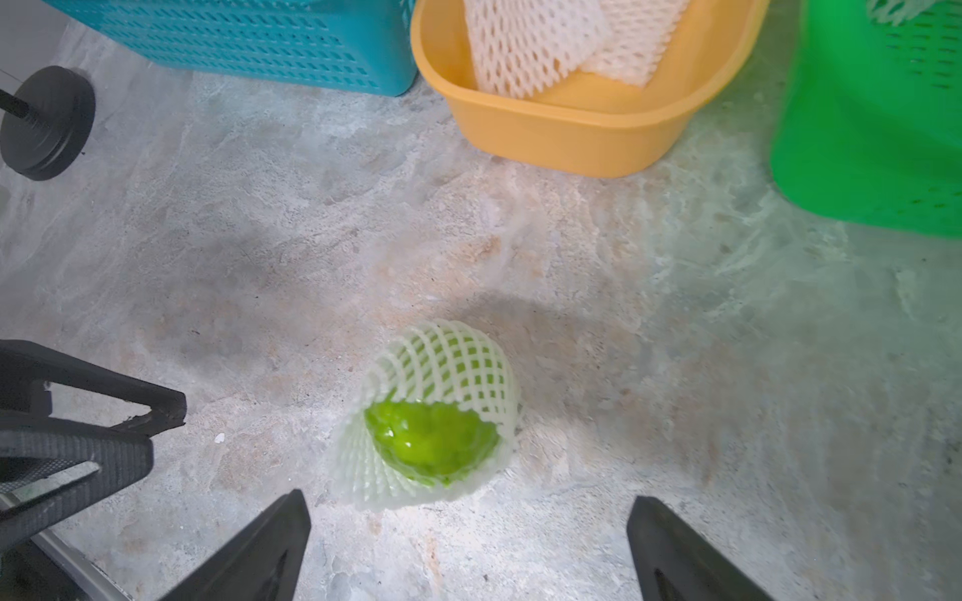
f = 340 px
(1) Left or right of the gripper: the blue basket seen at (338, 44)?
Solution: Left.
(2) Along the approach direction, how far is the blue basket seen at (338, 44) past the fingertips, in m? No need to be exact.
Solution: 0.19 meters.
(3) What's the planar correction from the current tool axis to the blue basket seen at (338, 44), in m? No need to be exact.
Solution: Left by 0.08 meters and up by 0.14 meters.
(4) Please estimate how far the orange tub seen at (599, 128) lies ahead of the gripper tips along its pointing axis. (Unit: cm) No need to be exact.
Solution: 11 centimeters.
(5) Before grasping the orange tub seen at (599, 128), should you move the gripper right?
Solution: Yep.
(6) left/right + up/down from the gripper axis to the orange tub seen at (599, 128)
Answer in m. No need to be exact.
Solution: Right by 0.06 meters and up by 0.09 meters.
